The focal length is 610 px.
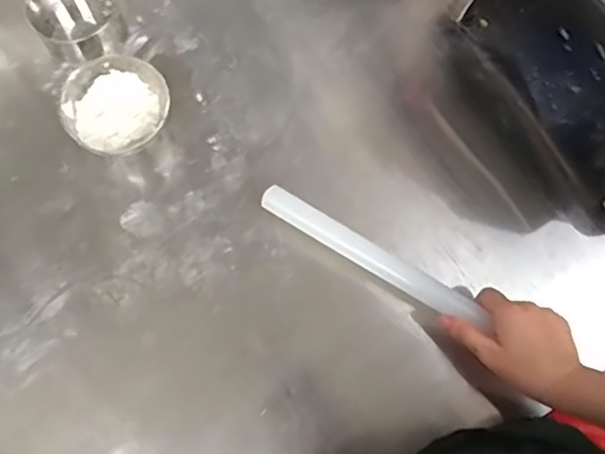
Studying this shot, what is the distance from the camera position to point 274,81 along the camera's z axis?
2.292ft

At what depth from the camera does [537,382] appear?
0.545 meters

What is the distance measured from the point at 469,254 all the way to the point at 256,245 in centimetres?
22.6

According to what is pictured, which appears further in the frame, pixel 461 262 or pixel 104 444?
pixel 461 262

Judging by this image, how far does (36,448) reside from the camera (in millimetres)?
591

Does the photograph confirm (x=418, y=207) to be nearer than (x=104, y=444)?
No

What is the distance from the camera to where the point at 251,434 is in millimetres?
604

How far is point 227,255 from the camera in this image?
0.641 m

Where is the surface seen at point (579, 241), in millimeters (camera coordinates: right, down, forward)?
(300, 14, 668)

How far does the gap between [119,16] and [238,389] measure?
0.442m

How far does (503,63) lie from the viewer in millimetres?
799

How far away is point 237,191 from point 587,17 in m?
0.464

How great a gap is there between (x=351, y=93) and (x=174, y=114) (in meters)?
0.208

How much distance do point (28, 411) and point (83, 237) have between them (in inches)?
6.82

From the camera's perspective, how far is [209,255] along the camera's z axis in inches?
25.23

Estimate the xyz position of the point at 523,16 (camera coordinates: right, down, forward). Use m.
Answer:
(0.278, -0.267, 0.755)

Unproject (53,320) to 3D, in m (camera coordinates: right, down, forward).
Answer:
(-0.248, 0.091, 0.616)

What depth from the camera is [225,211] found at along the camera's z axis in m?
0.654

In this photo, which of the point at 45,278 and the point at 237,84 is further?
the point at 237,84

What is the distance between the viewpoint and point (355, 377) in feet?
2.052

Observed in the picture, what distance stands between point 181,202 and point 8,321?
207 millimetres
